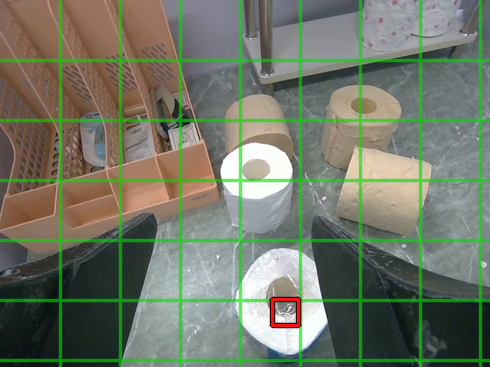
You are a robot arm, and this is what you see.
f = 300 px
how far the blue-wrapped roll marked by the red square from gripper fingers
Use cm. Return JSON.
{"answer_cm": 20.3}

